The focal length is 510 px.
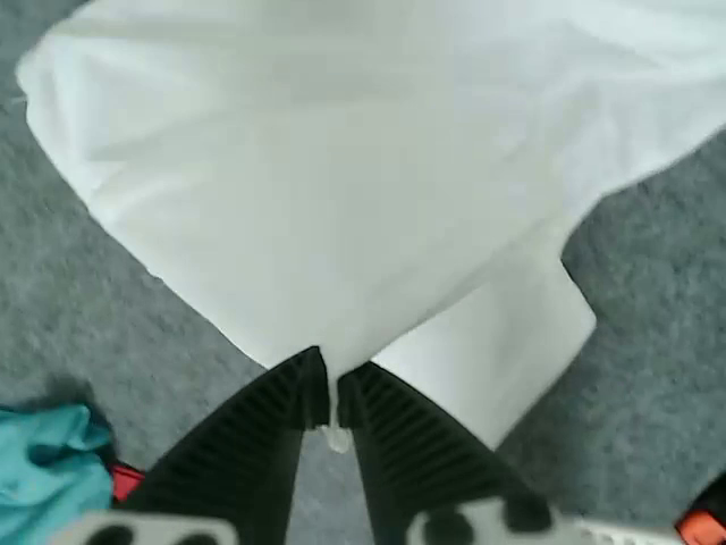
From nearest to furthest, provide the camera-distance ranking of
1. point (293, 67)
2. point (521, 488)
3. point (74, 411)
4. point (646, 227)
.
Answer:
point (521, 488), point (293, 67), point (646, 227), point (74, 411)

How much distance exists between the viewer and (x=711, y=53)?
191 millimetres

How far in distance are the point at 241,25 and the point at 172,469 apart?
0.528ft

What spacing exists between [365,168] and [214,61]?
68 mm

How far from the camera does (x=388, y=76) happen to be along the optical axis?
7.51 inches

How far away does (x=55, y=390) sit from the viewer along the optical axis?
0.249 m

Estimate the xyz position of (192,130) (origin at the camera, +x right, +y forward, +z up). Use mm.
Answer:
(-65, 198, 55)

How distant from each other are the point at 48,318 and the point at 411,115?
18.9 cm

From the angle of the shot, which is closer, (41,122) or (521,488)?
(521,488)

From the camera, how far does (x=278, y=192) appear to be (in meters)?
0.200

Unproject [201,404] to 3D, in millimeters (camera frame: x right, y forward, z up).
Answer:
(-77, 248, -63)

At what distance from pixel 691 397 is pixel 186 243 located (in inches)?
9.14

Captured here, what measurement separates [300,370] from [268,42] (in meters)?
0.131

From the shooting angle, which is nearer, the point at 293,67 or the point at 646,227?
the point at 293,67

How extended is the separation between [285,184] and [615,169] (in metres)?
0.131

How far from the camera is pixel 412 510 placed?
0.263 feet

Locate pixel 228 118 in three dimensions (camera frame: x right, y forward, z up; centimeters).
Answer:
(-5.1, 19.6, 5.9)

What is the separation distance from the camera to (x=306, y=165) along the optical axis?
7.77 inches

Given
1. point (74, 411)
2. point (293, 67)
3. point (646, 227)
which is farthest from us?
point (74, 411)

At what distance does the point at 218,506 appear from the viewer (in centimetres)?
8.2

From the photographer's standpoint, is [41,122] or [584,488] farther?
[584,488]

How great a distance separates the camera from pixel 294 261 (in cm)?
20.6

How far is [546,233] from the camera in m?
0.206
